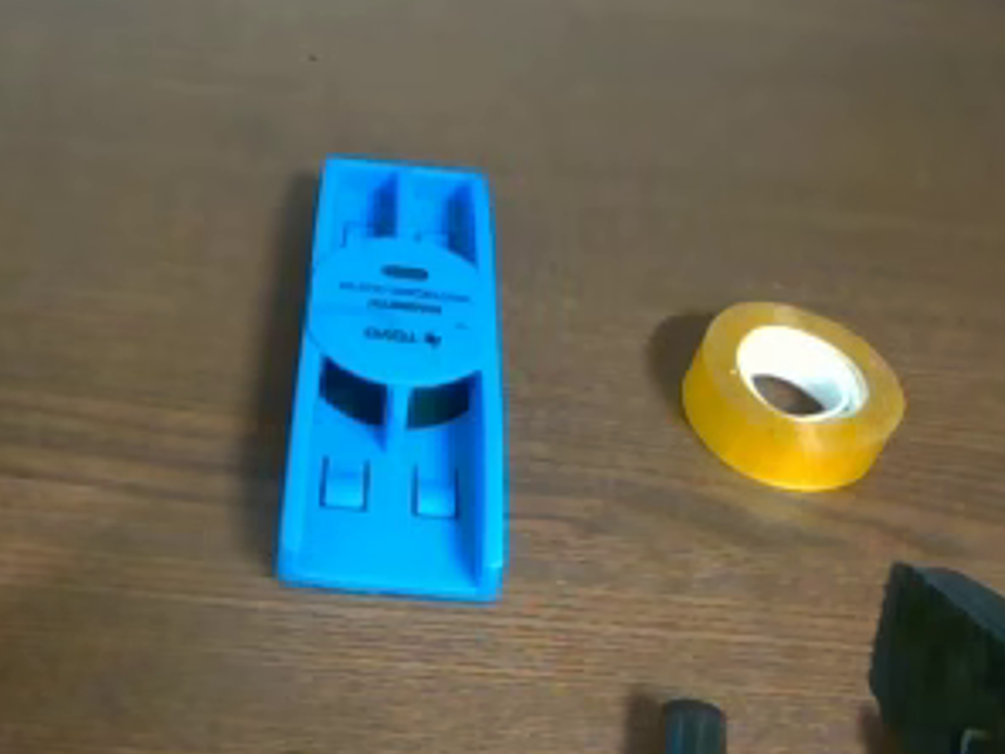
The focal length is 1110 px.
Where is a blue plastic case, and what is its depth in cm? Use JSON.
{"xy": [392, 470], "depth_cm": 27.7}
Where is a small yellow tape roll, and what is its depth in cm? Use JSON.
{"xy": [809, 453], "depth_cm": 29.0}
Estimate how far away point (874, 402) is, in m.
0.299
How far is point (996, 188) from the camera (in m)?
0.420
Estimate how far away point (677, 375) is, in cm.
32.5
